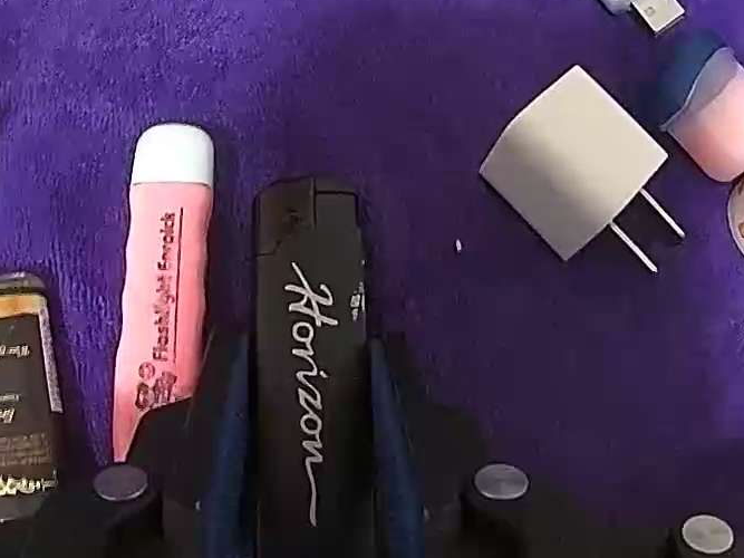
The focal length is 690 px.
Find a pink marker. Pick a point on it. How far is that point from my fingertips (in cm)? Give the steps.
Where the fingertips would meet: at (306, 357), depth: about 13.1 cm
Pink marker: at (161, 286), depth: about 12.1 cm
Ahead = object depth - fingertip depth = 12.1 - 13.1 = -1.0 cm
Right of the fingertips: about -2.6 cm
Down from the fingertips: about -1.5 cm
Distance = sqrt(ahead^2 + right^2 + down^2) = sqrt((-1.0)^2 + (-2.6)^2 + (-1.5)^2) = 3.2 cm
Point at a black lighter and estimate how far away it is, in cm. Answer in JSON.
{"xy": [313, 385], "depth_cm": 11.5}
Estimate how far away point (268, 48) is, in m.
0.163
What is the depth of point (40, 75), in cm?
15.4
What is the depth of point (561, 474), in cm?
12.3
